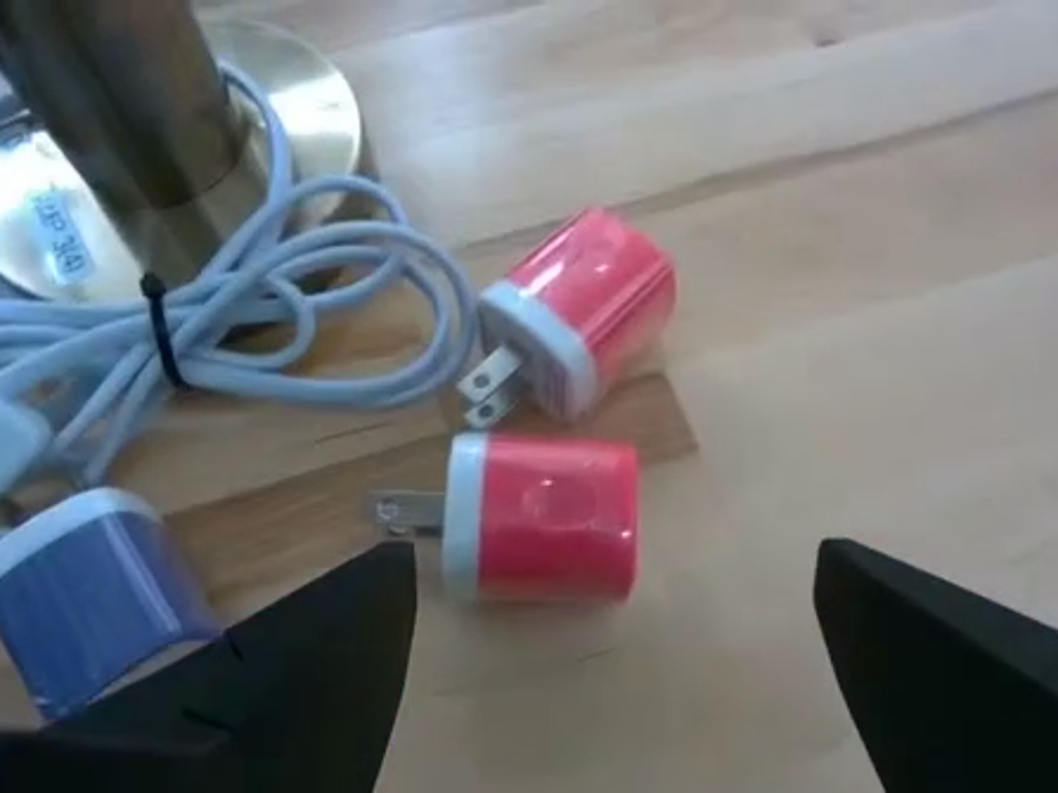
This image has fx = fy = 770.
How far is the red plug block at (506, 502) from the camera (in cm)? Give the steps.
Real span ≈ 3.0 cm
Opposite edges: (506, 436), (506, 600)
Apparent span = 600 - 436 = 164 px
Distance from the camera = focal length × real span / apparent span = 770 × 3.0 / 164 = 14.1 cm
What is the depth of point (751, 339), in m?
0.185
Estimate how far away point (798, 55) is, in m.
0.225
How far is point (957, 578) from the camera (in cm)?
16.1
